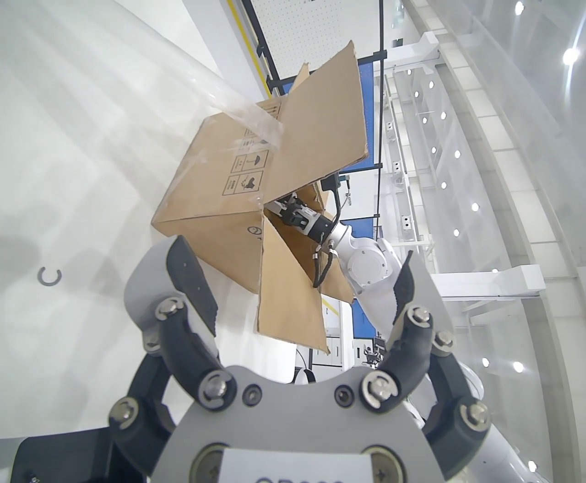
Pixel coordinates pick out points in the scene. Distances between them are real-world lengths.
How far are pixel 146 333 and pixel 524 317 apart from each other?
692.4 centimetres

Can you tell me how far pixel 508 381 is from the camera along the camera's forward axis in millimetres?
4531

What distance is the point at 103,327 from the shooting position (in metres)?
0.216

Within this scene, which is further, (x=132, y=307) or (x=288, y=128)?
(x=288, y=128)

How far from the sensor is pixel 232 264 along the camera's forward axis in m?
0.363

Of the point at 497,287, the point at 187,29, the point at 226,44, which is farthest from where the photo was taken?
the point at 497,287

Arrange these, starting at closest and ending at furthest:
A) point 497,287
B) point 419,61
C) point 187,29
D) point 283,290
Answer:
point 283,290
point 187,29
point 497,287
point 419,61

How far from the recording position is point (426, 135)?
22.449 feet

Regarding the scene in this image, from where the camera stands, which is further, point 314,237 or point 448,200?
point 448,200

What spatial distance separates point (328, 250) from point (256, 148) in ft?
0.772

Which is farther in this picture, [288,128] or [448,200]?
[448,200]

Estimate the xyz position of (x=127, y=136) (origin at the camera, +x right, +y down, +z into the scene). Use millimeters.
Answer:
(-209, -128, 255)

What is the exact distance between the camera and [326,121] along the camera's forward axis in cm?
23.0

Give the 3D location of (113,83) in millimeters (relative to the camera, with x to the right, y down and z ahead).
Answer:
(-219, -187, 239)

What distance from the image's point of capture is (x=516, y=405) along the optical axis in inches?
166.85

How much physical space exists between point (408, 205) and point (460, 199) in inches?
53.87

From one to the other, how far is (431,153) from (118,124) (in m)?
8.265

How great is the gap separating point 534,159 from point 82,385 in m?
7.251

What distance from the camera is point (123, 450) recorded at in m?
0.055

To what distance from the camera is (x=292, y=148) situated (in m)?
0.250

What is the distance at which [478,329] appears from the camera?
5.738 metres

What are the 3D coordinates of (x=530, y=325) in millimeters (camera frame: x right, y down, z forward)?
(5008, 1833, 4324)

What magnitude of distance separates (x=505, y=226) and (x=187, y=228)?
7.082 meters
